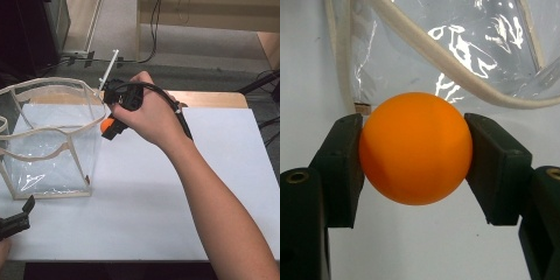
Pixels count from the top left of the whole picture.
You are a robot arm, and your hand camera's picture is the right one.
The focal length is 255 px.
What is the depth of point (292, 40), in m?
0.34
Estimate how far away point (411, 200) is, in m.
0.09
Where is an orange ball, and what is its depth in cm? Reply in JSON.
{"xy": [415, 146], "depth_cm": 8.7}
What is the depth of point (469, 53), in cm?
31.9
